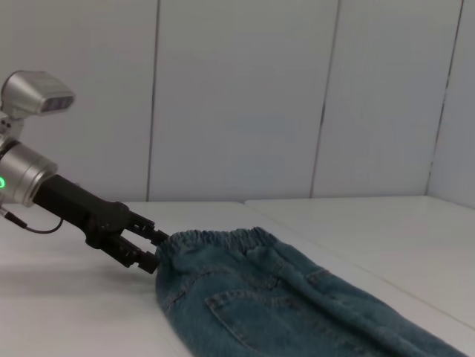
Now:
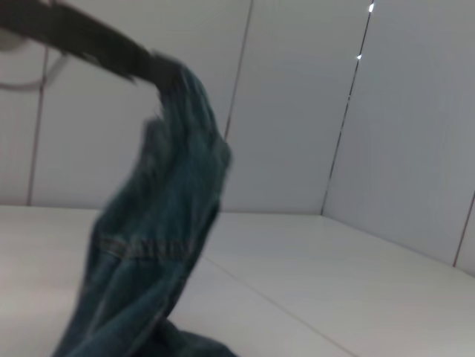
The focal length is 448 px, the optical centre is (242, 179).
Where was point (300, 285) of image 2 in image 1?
[414, 265]
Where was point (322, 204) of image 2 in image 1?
[426, 183]
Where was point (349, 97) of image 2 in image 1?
[450, 69]
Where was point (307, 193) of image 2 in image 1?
[409, 172]
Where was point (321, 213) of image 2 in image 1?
[426, 193]
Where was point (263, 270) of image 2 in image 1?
[373, 251]
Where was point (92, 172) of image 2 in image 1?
[201, 168]
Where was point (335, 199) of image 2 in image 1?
[440, 177]
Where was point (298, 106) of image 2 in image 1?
[395, 85]
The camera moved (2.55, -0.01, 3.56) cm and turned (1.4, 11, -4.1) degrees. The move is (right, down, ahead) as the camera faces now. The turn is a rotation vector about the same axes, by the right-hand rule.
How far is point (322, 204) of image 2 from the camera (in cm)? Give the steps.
In image 1: (426, 183)
Lens distortion: small
Without the rotation = (426, 183) rotated by (-1.4, -11, 4.1) degrees = (331, 203)
Shift in x = 331 − 322 = 9 px, too small to triangulate
Estimated depth ≈ 117.4 cm
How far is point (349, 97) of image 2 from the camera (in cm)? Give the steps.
In image 1: (450, 69)
Lens distortion: small
Without the rotation = (450, 69) rotated by (-1.4, -11, 4.1) degrees = (358, 99)
Shift in x = 358 − 349 = 9 px, too small to triangulate
Estimated depth ≈ 111.6 cm
